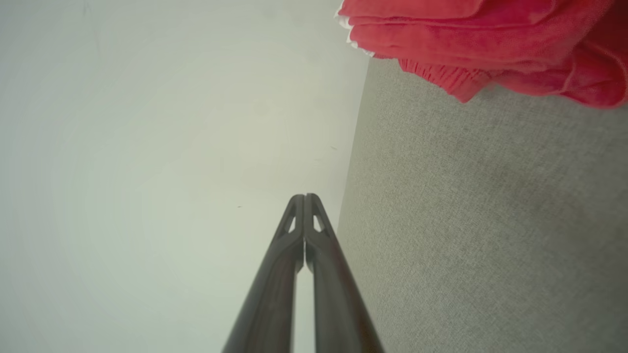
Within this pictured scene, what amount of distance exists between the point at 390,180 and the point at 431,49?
0.162 meters

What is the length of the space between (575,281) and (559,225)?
1.01 inches

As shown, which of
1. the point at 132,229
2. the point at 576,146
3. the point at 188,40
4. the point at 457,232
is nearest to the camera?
the point at 576,146

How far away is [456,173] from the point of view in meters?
0.172

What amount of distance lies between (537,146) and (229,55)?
54.1 centimetres

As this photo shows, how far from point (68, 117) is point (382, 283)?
69.1cm

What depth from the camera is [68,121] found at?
496mm

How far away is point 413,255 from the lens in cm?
21.8

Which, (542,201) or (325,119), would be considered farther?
(325,119)

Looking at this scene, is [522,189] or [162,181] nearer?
[522,189]

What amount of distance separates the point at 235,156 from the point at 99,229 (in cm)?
39.7

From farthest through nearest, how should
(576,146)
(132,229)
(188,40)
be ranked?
(132,229) → (188,40) → (576,146)

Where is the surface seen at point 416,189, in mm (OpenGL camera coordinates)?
(94, 5, -220)

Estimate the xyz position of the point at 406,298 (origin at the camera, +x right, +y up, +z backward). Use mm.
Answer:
(88, -97, -224)

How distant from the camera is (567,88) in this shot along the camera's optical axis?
9.7 cm

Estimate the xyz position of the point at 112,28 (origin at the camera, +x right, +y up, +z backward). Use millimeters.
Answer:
(-379, 316, -435)

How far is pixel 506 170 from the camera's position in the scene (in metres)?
0.136

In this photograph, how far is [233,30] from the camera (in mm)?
476

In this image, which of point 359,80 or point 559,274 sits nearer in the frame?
point 559,274

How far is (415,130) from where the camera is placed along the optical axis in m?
0.227

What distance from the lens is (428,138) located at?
0.206 metres

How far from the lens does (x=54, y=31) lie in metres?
0.413

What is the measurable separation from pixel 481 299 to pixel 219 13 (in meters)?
0.598
